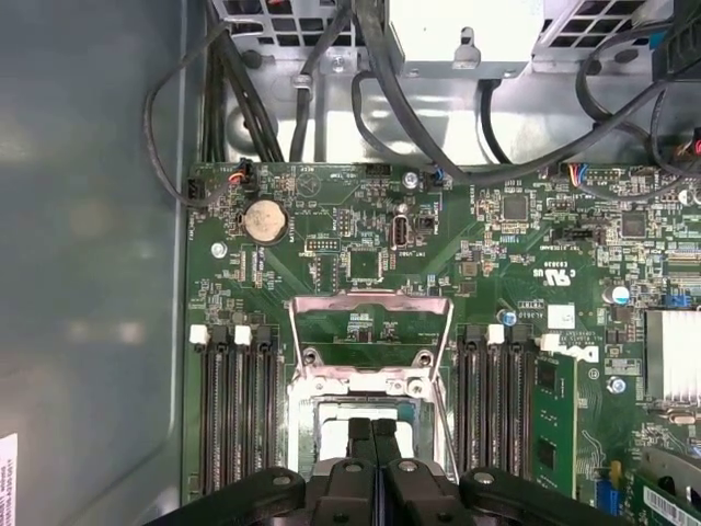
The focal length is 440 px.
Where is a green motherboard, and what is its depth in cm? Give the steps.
Position in the image: (541, 276)
Edge pixels: (186, 333), (646, 342)
Apparent span = √((646 - 186)² + (342 - 333)²) = 460 px
Actual span ≈ 21.9 cm
Distance = focal length × actual span / apparent span = 440 × 21.9 / 460 = 20.9 cm
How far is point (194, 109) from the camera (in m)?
0.226
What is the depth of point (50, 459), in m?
0.125
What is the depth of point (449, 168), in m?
0.187
